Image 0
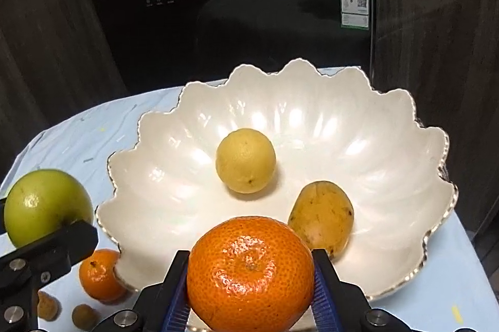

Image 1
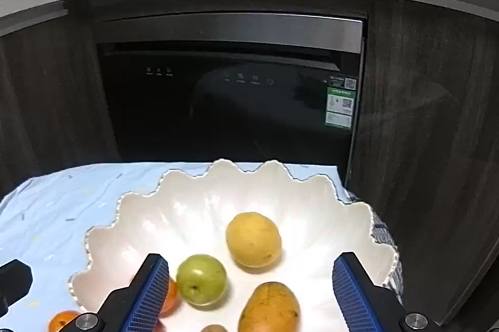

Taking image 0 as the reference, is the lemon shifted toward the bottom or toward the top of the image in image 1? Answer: Toward the bottom.
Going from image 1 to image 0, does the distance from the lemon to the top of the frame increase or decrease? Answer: Decrease.
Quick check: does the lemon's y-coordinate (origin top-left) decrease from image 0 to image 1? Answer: No.
